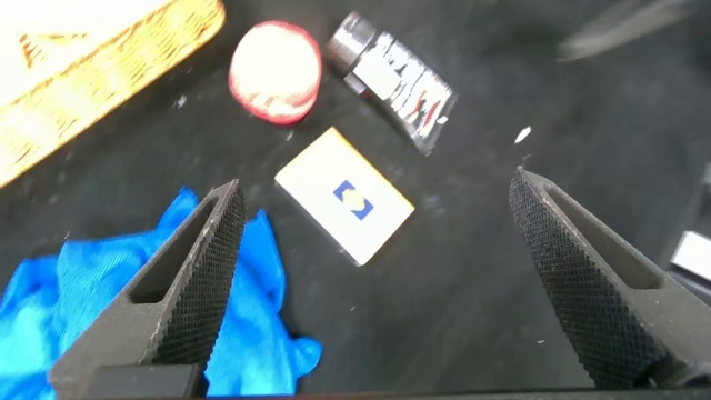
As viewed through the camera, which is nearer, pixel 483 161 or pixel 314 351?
pixel 314 351

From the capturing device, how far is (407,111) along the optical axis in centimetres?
31.6

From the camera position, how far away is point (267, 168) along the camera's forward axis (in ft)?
0.965

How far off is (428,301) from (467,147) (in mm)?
150

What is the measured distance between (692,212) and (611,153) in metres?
0.110

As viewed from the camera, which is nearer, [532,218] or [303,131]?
[532,218]

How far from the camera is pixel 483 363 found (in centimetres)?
28.8

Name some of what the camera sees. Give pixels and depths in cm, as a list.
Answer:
- card box [346, 195]: 28.5 cm

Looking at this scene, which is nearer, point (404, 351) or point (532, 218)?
point (532, 218)

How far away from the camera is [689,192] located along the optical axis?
38.6 centimetres

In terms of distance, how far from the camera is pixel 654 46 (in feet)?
1.430

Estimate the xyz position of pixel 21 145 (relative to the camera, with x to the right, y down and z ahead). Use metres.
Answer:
(-0.220, -0.036, 0.239)

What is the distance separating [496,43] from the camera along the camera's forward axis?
0.385 meters

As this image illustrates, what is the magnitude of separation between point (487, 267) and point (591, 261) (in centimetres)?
24.6

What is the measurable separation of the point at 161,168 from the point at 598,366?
288 mm

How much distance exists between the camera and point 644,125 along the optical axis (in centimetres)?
39.8

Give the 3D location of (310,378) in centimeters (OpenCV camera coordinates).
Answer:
(-2.7, 12.9, 25.7)

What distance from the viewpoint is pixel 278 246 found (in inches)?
11.00
